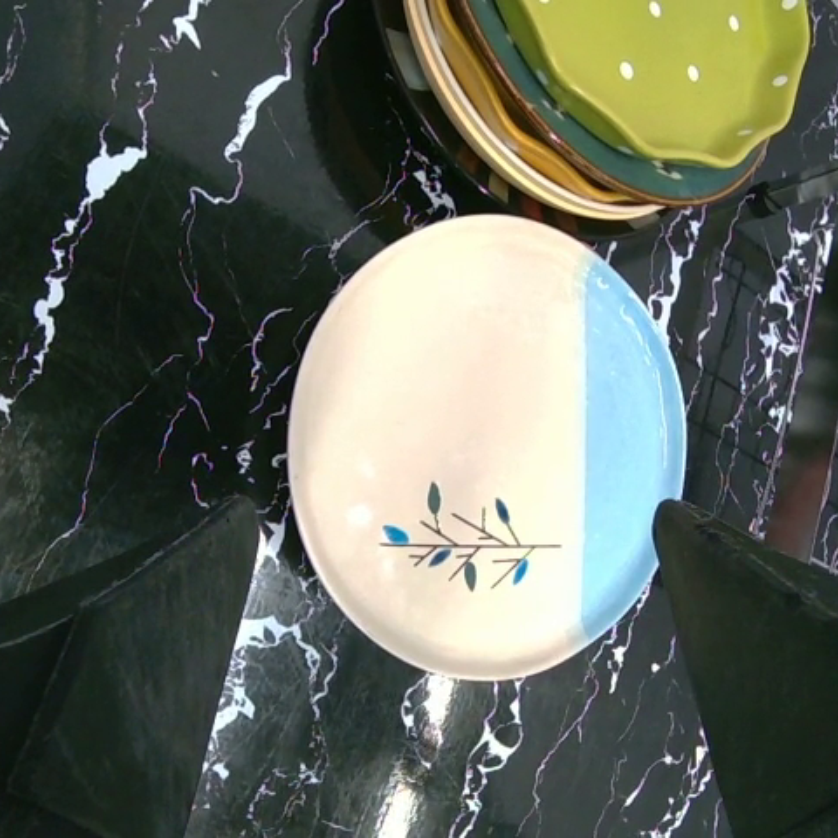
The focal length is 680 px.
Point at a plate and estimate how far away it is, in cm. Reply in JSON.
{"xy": [487, 432], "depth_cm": 30.9}
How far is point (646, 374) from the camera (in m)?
0.353
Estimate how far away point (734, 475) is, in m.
0.443
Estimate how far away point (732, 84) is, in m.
0.336
